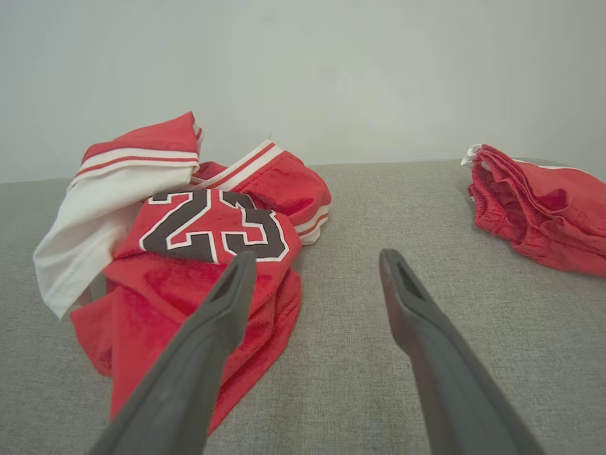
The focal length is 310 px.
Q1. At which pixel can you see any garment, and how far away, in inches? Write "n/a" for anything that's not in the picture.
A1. 177,278, 7.6 inches

